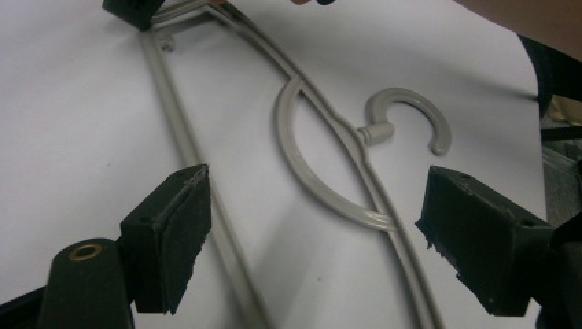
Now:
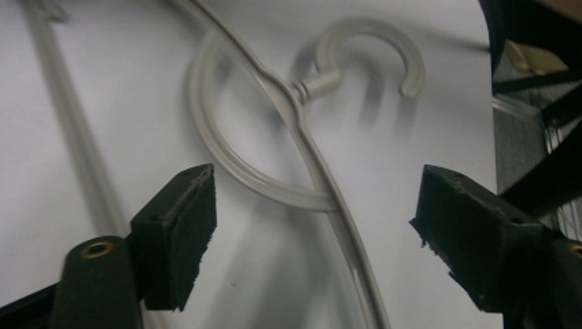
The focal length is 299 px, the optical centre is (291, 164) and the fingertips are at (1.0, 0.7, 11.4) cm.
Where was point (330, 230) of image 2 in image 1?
[393, 246]
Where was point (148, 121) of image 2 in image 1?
[245, 142]
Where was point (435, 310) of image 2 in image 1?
out of view
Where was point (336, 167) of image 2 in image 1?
[397, 197]
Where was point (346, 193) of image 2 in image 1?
[403, 217]
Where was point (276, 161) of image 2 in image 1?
[349, 187]
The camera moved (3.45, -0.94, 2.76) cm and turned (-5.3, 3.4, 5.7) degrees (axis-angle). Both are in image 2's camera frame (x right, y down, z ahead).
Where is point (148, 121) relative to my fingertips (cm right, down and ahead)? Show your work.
In image 1: (245, 142)
Lens distortion: small
Without the rotation = (245, 142) rotated by (5.3, -3.4, -5.7) degrees = (223, 119)
Shift in x = 223 − 148 = 75 px
Pixels from centre = 223 − 291 = -68 px
Depth = (focal length × move right − pixels from centre × move ahead) ÷ shift = (299 × 3.45 − (-68) × 2.76) ÷ 75 = (1031.55 − (-187.68)) ÷ 75 = 1219.23 ÷ 75 = 16.3 cm
Right of the camera = (x − centre x) × depth ÷ focal length = (148 − 291) × 16.3 ÷ 299 = -7.8 cm
Down from the camera = (y − centre y) × depth ÷ focal length = (121 − 164) × 16.3 ÷ 299 = -2.3 cm
Offset = (right, down, depth) − fingertips = (-7.8, -2.3, 16.3) − (1.0, 0.7, 11.4) = (-8.8, -3.0, 4.9) cm
Between the fingers? no
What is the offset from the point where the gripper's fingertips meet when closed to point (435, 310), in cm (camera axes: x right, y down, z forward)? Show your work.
In image 1: out of view, so can't triangulate
Depth by eye ≈ 14.4 cm
Right of the camera = (x − centre x) × depth ÷ focal length = (435 − 291) × 14.4 ÷ 299 = 6.9 cm
Down from the camera = (y − centre y) × depth ÷ focal length = (310 − 164) × 14.4 ÷ 299 = 7.0 cm
Offset = (right, down, depth) − fingertips = (6.9, 7.0, 14.4) − (1.0, 0.7, 11.4) = (5.9, 6.3, 3.0) cm
Between the fingers? no
